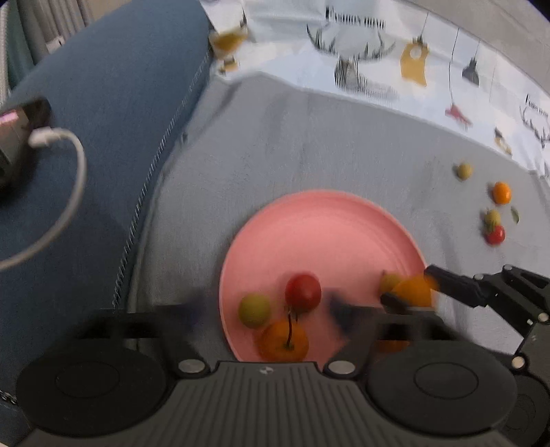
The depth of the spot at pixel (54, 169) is 0.113 meters.
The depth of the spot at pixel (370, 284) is 0.229 meters.
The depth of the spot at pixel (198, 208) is 0.243 meters.
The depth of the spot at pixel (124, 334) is 0.073 meters.
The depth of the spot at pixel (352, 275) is 0.232 meters.
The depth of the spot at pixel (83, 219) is 0.138 meters.
